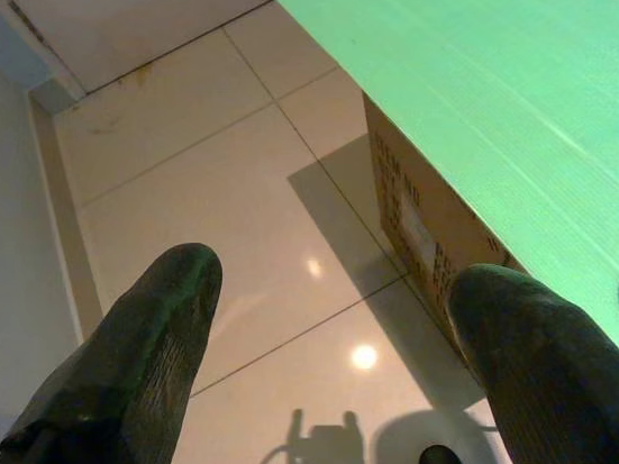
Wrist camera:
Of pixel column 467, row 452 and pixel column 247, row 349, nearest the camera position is pixel column 467, row 452.
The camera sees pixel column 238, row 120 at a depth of 101.9 centimeters.
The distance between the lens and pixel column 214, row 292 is 9.7 centimeters.
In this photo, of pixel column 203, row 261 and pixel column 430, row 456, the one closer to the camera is pixel column 203, row 261.
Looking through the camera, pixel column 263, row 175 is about 94.5 centimeters away.
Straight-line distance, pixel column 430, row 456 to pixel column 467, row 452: 5.5 centimeters.
